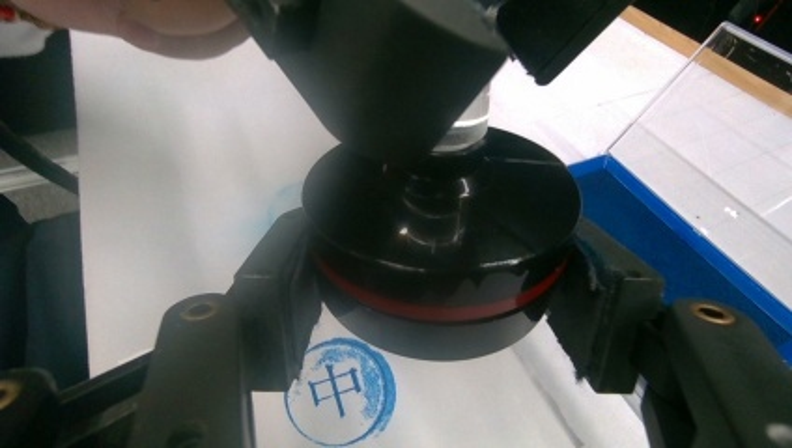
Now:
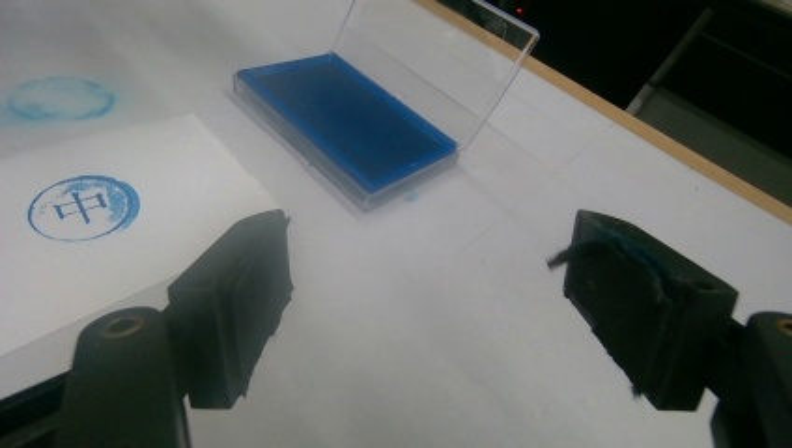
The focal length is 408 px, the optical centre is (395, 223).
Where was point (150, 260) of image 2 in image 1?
out of view
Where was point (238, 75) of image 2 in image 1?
hidden
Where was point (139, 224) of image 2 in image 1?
[393, 426]
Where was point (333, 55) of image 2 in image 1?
[609, 157]
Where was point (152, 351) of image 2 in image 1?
on the gripper
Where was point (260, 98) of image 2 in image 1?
hidden
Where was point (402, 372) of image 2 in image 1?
out of view
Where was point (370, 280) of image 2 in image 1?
out of view
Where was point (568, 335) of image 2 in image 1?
out of view
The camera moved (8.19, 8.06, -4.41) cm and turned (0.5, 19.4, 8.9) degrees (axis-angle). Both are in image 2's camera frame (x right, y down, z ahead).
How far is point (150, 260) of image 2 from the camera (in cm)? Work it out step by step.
In image 1: out of view, so can't triangulate
Estimated depth ≈ 17.8 cm
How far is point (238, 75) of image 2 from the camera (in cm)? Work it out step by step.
In image 1: hidden, so can't triangulate
Estimated depth ≈ 26.6 cm
